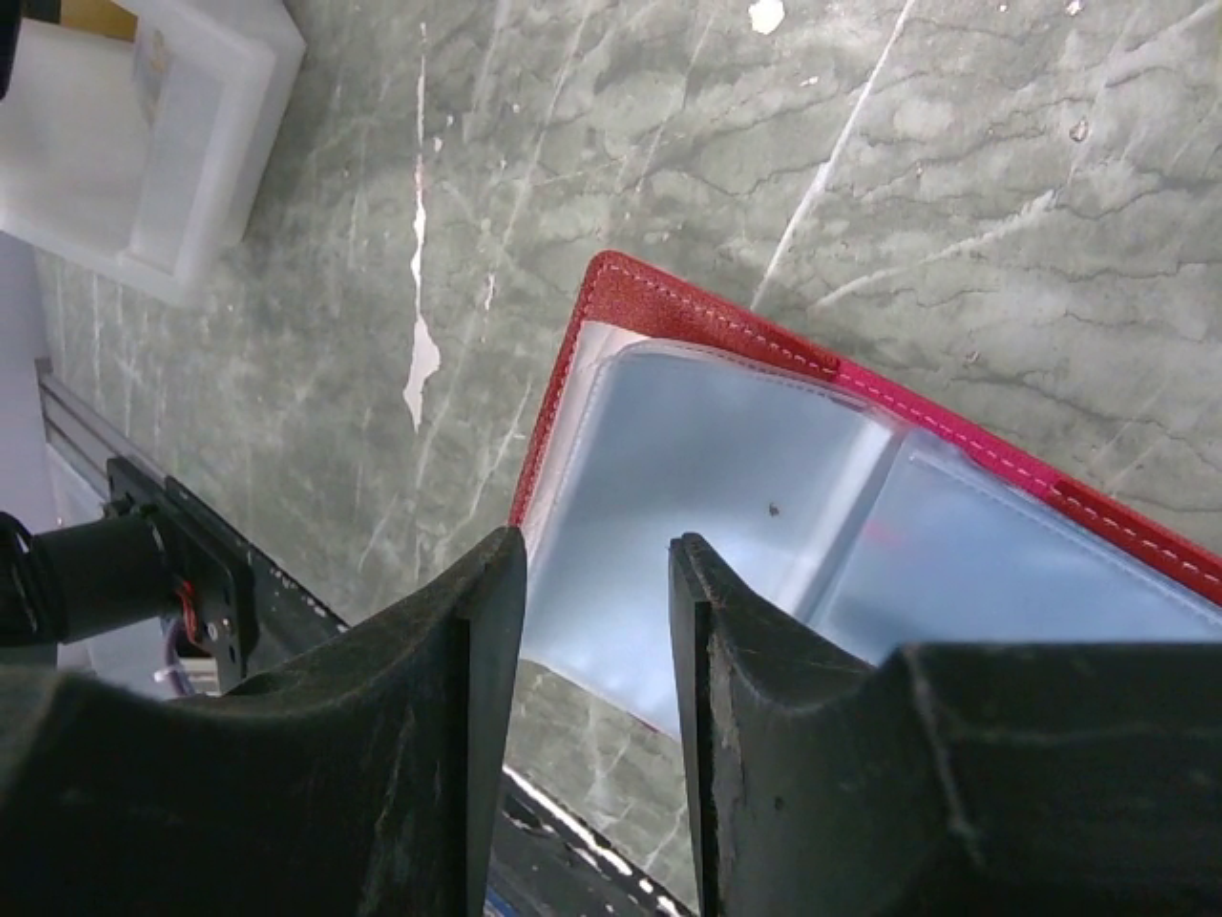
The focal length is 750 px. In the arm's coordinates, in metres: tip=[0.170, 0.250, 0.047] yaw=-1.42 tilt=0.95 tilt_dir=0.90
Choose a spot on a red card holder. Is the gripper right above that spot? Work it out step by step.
Red card holder: pixel (726, 459)
Spot straight below the gripper: (663, 518)
Gap right in the picture ≈ 0.012 m
Gap up in the picture ≈ 0.013 m
Picture right, in the arm's axes = (cos(yaw), sin(yaw)) = (cos(-1.42), sin(-1.42)) = (0.150, -0.989)
Picture up, in the arm's axes = (-sin(yaw), cos(yaw)) = (0.989, 0.150)
Move = gap right · picture right + gap up · picture up = 0.012 · (0.150, -0.989) + 0.013 · (0.989, 0.150) = (0.015, -0.010) m
Goal = tip + move = (0.170, 0.250) + (0.015, -0.010) = (0.185, 0.240) m
Distance to move = √(0.015² + (-0.010)²) = 0.018 m
Lined up (within 0.02 m)? 0.018 < 0.02, so yes
